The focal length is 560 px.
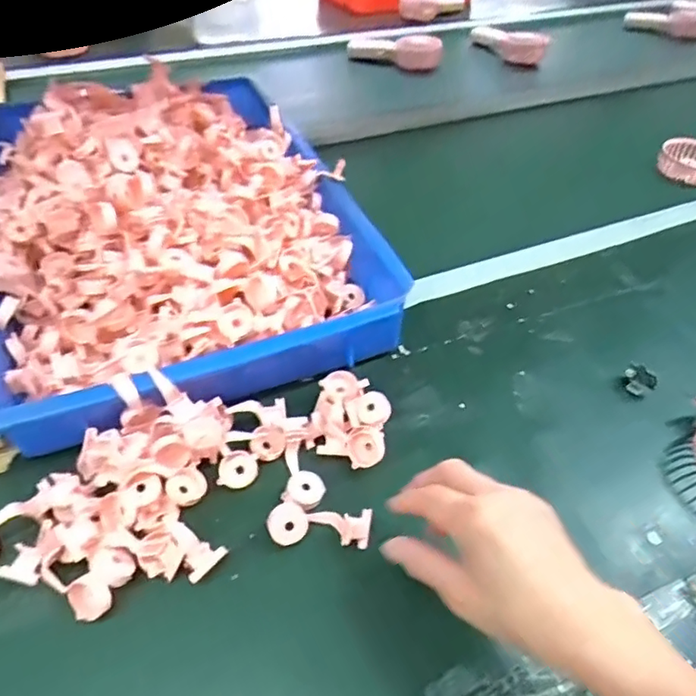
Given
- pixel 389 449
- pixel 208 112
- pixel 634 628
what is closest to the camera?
pixel 634 628

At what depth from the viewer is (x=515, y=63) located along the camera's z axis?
115.8 cm

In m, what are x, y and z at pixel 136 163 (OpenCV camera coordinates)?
(-0.218, -0.190, 0.572)

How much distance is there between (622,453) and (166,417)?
388 mm

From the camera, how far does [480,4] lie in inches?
64.08

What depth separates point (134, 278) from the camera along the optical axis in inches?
18.54

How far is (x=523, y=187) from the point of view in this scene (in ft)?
5.724

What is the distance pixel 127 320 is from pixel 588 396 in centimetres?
42.7

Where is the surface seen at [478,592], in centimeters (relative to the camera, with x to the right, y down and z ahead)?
(7.3, 13.7, 31.0)

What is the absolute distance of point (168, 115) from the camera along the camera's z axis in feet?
2.081

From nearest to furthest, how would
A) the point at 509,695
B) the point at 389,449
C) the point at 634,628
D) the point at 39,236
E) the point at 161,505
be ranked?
the point at 634,628 < the point at 509,695 < the point at 161,505 < the point at 389,449 < the point at 39,236

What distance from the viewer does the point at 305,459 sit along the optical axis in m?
0.457

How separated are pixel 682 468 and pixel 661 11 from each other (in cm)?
125.3

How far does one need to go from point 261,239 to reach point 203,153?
0.176 meters

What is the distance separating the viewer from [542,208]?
5.720ft

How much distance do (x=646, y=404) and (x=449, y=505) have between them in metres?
0.292

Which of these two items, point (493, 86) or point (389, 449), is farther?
point (493, 86)

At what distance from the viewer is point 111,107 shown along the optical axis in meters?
0.668

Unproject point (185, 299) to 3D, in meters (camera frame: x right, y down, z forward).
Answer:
(-0.131, -0.039, 0.446)

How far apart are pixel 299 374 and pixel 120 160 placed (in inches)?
11.26

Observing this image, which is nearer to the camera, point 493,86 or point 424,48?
point 424,48

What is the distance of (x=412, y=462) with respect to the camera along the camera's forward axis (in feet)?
1.485

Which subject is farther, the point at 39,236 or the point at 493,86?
the point at 493,86
